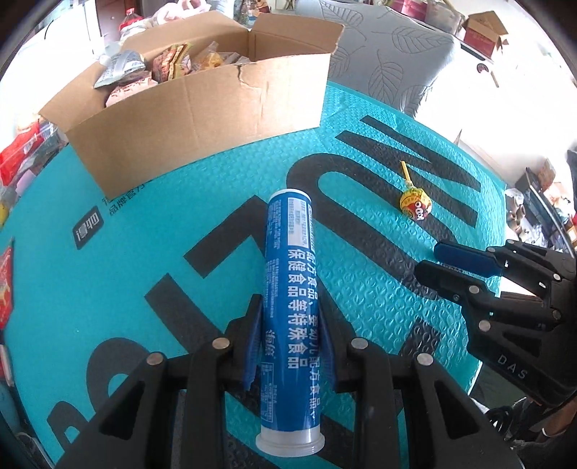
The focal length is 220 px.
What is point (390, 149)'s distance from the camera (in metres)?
0.209

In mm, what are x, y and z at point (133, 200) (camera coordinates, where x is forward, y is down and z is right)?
(159, -38, -136)

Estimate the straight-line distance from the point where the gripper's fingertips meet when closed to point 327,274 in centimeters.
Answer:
3.1

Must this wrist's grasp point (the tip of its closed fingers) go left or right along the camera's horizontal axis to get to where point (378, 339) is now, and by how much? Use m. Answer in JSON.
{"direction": "right", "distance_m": 0.056}

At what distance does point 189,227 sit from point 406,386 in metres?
0.159

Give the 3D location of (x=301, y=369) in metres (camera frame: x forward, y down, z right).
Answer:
(0.085, 0.055, 0.006)

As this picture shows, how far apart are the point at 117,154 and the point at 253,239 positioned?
135mm

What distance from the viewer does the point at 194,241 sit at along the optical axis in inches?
5.66

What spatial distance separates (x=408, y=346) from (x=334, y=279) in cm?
6.8

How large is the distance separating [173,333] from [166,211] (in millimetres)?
93

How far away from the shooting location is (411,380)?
6.0 cm

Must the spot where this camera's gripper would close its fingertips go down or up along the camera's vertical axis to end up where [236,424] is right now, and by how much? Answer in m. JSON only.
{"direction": "down", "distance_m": 0.067}

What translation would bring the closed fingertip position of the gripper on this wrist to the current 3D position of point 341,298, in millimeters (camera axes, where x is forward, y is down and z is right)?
(1, -1, 33)

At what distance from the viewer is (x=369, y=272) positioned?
0.459 feet

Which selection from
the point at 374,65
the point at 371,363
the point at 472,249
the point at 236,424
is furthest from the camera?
the point at 374,65

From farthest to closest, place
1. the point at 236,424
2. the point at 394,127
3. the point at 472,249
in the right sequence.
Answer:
1. the point at 394,127
2. the point at 472,249
3. the point at 236,424

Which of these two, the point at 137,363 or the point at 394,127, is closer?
the point at 137,363

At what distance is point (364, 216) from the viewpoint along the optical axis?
0.162m

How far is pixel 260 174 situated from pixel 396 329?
6.12 inches

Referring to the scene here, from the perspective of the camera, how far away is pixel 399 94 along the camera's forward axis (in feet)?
1.169

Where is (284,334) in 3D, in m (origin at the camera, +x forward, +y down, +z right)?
(0.093, 0.040, -0.001)

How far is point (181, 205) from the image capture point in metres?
0.158

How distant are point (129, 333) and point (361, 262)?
164 millimetres

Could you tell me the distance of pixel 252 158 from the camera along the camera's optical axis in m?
0.186

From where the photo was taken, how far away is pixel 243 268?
0.137 m

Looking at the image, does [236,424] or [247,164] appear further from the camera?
[247,164]

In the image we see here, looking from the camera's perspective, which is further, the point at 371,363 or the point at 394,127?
the point at 394,127
